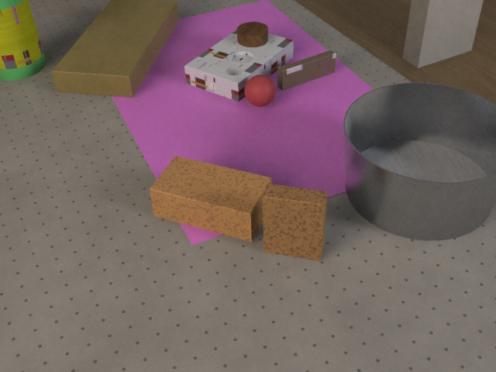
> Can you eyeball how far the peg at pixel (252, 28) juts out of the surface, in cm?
1.4cm
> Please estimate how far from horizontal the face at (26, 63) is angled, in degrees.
89°
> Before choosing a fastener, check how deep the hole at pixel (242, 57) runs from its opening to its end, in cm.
0.5cm
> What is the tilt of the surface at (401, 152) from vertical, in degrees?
90°
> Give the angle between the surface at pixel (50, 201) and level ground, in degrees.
0°
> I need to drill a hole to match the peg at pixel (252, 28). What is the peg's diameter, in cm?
3.7cm
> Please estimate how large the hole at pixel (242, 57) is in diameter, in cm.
2.6cm
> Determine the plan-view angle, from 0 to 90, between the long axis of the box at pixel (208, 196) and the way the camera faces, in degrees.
67°
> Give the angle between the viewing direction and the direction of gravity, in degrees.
49°
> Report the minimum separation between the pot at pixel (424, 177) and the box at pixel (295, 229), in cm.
4.3cm
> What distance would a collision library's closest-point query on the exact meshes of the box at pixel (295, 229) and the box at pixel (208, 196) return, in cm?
1.1cm
